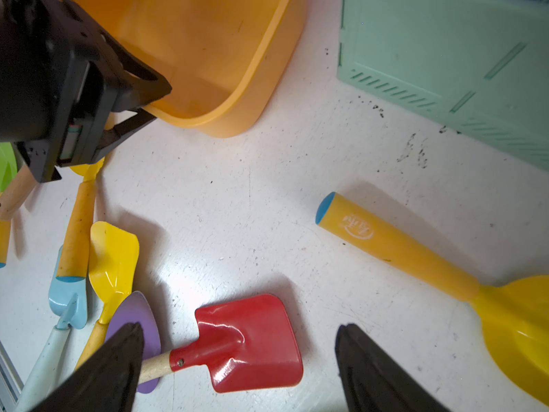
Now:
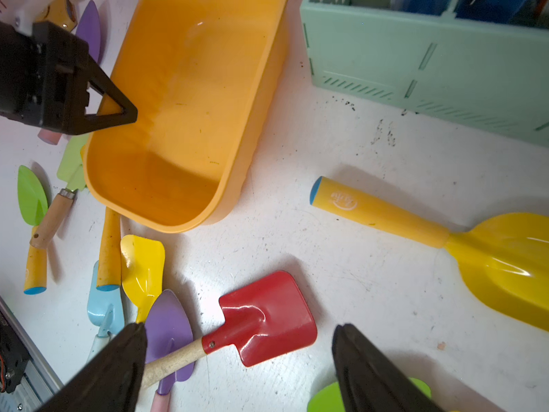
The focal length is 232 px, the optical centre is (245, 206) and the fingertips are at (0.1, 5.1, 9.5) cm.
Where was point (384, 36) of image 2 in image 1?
[454, 27]
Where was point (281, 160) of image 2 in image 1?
[287, 163]
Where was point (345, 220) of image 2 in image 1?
[352, 247]
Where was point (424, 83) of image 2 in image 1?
[483, 97]
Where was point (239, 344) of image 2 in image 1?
[212, 365]
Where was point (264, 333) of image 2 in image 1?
[242, 359]
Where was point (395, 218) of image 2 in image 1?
[417, 257]
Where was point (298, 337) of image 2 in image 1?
[280, 373]
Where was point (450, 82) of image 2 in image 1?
[520, 100]
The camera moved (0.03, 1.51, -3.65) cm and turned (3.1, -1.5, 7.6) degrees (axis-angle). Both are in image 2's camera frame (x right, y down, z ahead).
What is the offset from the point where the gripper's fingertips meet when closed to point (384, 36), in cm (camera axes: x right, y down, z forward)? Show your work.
Same point in image 1: (454, 27)
Lens distortion: small
Corrected for the turn = (454, 27) rotated by (-3.1, 1.5, -7.6) degrees = (432, 17)
Shift in x = 432 − 384 = 48 px
Pixels from centre = 432 − 245 = 187 px
Depth = (focal length × move right − pixels from centre × move ahead) / shift = (232 × 0.03 − 187 × (-3.65)) / 48 = (6.96 − (-682.55)) / 48 = 689.51 / 48 = 14.4 cm
Right of the camera ≈ 8.7 cm
Down from the camera ≈ -9.9 cm
From the fingertips = (right, down, depth) − fingertips = (8.7, -9.9, 14.4) − (0.1, 5.1, 9.5) = (8.6, -15.0, 4.9) cm
If I closed now, would that point be between the fingertips? no
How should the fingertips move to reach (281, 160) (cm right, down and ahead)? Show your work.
Same point in image 1: (287, 163)
Lens distortion: small, but non-square pixels can throw off triangulation
Estimated depth ≈ 24.1 cm
Right of the camera ≈ 3.8 cm
Down from the camera ≈ -4.4 cm
From the fingertips = (right, down, depth) − fingertips = (3.8, -4.4, 24.1) − (0.1, 5.1, 9.5) = (3.7, -9.5, 14.6) cm
If I closed now, would that point be between the fingertips? no
